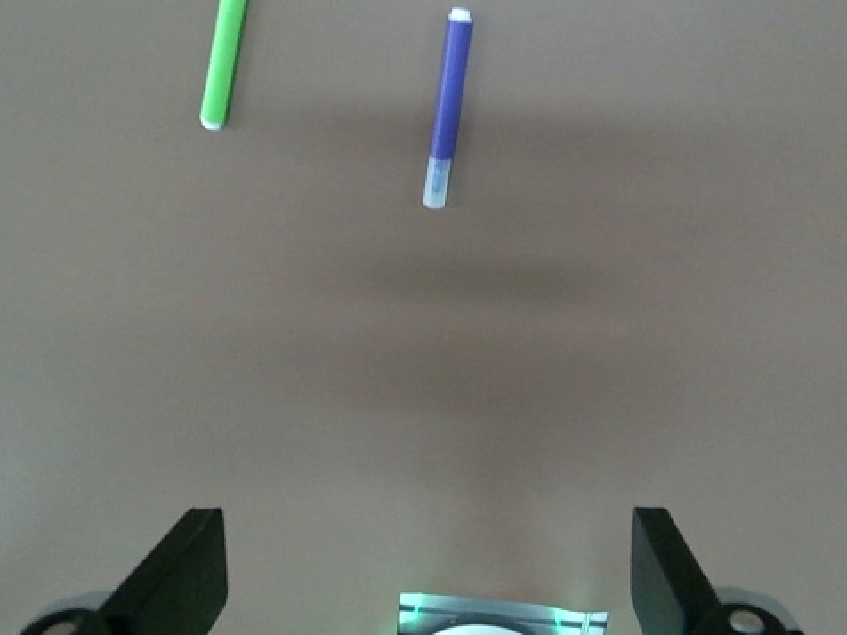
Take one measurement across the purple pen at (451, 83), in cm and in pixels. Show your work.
Physical size ≈ 13.4 cm
Endpoints: (433, 209), (462, 10)
Apparent size = √((462 - 433)² + (209 - 10)²) = 201 px
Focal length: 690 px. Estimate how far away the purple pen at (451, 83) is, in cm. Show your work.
Depth = focal length × physical size / apparent size = 690 × 13.4 / 201 = 46.0 cm
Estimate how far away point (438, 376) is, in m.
0.542
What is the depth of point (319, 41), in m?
0.450
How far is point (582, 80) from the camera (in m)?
0.450
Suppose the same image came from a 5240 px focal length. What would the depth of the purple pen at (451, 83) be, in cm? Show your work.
Depth = focal length × physical size / apparent size = 5240 × 13.4 / 201 = 349.3 cm
